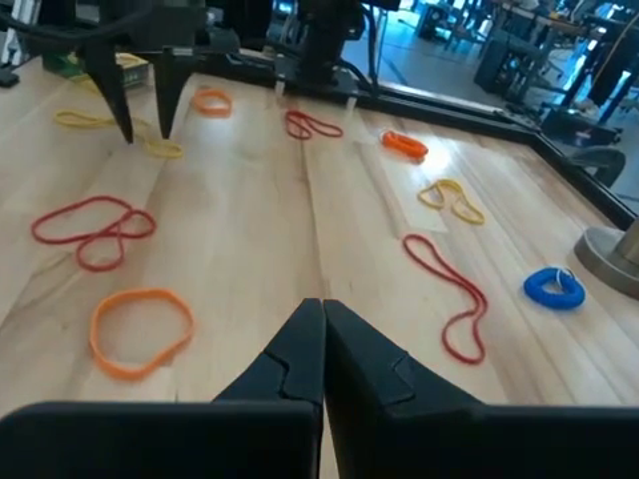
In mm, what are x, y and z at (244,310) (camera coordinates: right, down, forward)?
(-48, 45, 268)

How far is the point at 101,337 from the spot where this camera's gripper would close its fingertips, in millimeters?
170

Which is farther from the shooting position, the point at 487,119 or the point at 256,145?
the point at 487,119

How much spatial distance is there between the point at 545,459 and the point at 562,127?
4.321 metres

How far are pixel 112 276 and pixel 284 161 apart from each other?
0.770ft

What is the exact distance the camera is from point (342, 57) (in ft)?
2.186

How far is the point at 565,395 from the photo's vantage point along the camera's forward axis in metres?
0.288

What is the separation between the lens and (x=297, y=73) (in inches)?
24.26

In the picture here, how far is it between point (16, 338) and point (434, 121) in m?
0.625

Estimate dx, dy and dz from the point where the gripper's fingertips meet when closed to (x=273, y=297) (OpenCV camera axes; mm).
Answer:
(-33, 20, 176)

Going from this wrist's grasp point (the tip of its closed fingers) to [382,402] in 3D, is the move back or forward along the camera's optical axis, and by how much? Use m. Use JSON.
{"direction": "back", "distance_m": 0.050}

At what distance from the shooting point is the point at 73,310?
23.2 cm

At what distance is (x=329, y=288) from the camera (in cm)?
30.9

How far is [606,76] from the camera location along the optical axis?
3.773m

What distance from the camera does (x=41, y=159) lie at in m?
0.338

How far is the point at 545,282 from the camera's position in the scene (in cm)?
38.5

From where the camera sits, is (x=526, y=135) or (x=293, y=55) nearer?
(x=293, y=55)

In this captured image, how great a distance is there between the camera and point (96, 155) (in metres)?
0.364

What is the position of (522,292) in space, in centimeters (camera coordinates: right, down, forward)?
(16.9, 4.4, 37.2)

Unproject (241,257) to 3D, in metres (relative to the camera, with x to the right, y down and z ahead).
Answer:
(-0.057, 0.013, 0.309)

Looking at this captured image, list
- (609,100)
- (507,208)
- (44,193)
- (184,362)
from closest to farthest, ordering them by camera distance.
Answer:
(184,362)
(44,193)
(507,208)
(609,100)

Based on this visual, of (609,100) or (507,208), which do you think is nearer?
(507,208)

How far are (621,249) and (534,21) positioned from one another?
434.3cm

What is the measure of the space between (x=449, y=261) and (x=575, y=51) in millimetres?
4433

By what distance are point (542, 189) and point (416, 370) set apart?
58.5 centimetres

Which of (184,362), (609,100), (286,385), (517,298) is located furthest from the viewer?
(609,100)

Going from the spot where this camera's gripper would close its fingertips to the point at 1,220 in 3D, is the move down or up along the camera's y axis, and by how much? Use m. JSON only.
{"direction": "up", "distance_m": 0.032}
